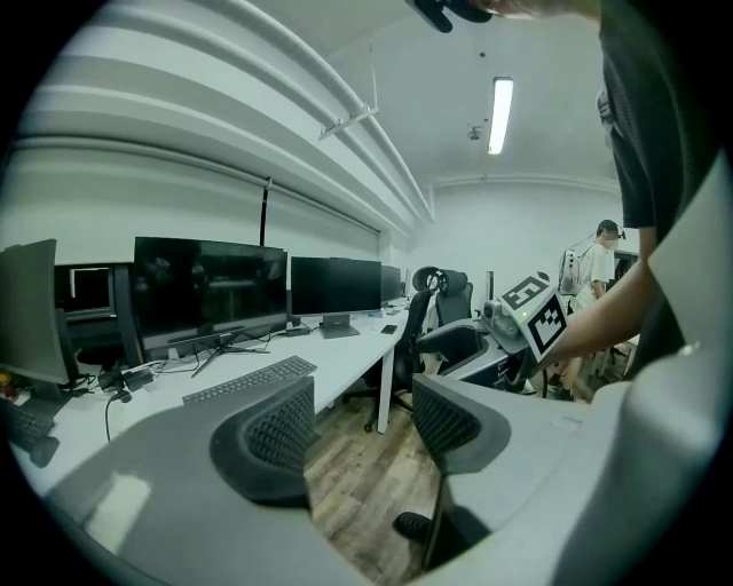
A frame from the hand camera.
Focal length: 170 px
Operator: Checking: how far is the spot at (x=370, y=252) from my camera right now?
a: 5.0 m b: 2.4 m c: 10.4 m
Robot: b: 2.4 m
Operator: How far does the camera sit from the keyboard at (x=249, y=380)?
a: 0.8 m b: 0.2 m c: 0.4 m d: 0.1 m
Robot: c: 0.4 m
Operator: Between the spot at (x=300, y=253) and the spot at (x=466, y=171), how much farther out is the latter?
a: 1.0 m b: 1.9 m
Robot: a: 1.0 m
Operator: Ranking the spot at (x=472, y=234) and the spot at (x=317, y=248) by distance from the camera, which comes out farther?
a: the spot at (x=317, y=248) b: the spot at (x=472, y=234)
Robot: b: the spot at (x=472, y=234)
